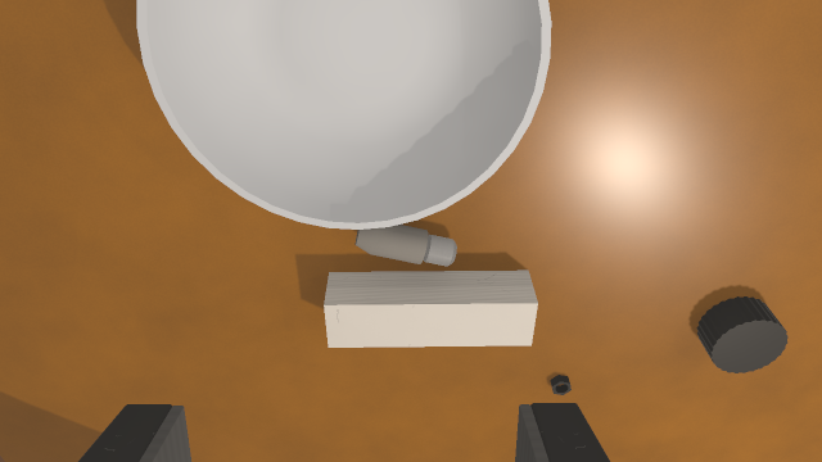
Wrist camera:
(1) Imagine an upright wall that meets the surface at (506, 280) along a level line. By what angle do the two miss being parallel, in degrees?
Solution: 0 deg
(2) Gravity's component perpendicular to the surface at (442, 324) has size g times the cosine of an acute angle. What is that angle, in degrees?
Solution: 0 deg
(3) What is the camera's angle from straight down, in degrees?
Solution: 34 deg
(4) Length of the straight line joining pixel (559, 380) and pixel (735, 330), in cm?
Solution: 9 centimeters
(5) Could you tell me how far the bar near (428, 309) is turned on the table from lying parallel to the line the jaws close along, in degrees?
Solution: 0 deg
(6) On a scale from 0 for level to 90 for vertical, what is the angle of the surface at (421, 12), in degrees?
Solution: 0 deg
